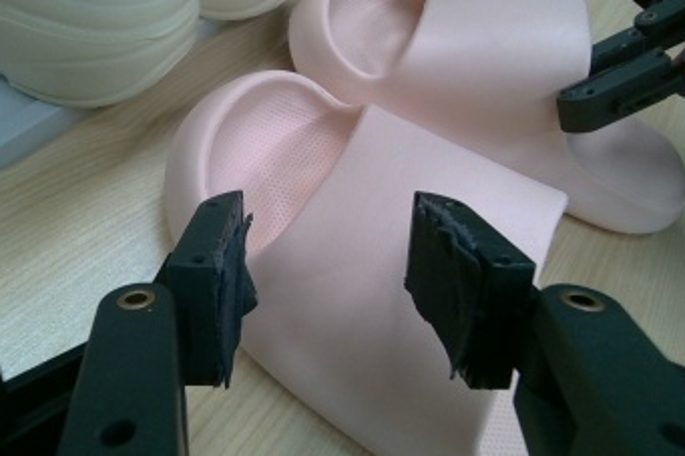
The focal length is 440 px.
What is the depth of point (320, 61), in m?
0.214
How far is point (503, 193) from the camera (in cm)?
13.6
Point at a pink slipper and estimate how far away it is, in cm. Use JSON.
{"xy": [278, 153], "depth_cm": 18.6}
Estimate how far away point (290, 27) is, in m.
0.226
